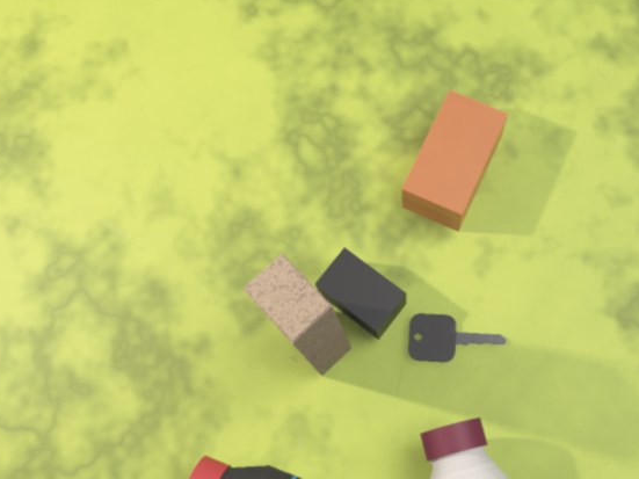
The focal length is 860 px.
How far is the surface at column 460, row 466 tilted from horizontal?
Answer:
28°
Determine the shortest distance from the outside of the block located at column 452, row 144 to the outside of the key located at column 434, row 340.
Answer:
0.05 m
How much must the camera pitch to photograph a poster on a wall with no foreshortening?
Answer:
74°
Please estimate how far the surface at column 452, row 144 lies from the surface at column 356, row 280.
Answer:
0.09 m
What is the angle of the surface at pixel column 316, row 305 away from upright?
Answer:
90°
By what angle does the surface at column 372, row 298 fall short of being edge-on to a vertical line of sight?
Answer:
90°
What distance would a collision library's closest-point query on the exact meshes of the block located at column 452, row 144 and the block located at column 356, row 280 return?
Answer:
0.04 m
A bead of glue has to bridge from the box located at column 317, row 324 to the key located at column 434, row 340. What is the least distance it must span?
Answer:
0.03 m
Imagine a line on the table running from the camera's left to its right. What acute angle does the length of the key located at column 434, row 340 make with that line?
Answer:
5°
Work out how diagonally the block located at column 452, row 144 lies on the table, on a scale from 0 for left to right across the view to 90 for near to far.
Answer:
64°
